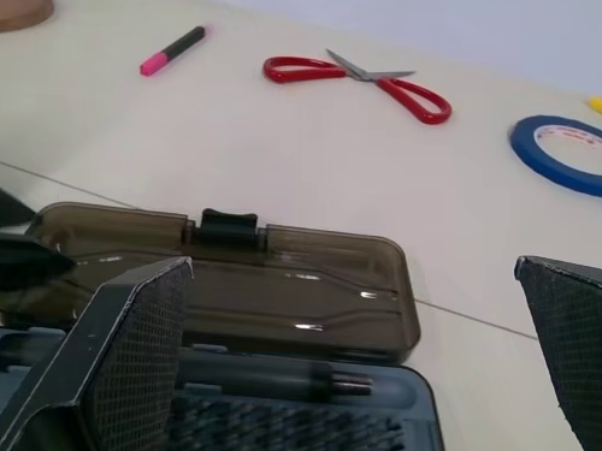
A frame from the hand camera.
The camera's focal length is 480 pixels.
**Question:** Which object, the spot at pixel (443, 143) or the spot at pixel (78, 333), has more distance to the camera?
**Answer:** spot at pixel (443, 143)

**Question:** Is the spot at pixel (285, 389) nearer the camera than the spot at pixel (296, 286) is?
**Answer:** yes

**Question:** please estimate depth for the spot at pixel (579, 286)
Give it in inches. Leave out the unit.
**Answer:** 3.2

**Question:** At what distance from the camera does the spot at pixel (151, 239) appear? Give it in inches. Leave out the unit.
**Answer:** 10.4

**Question:** how far away is the spot at pixel (597, 194) from the camera in this shot
Give it in inches. Leave out the unit.
**Answer:** 14.8

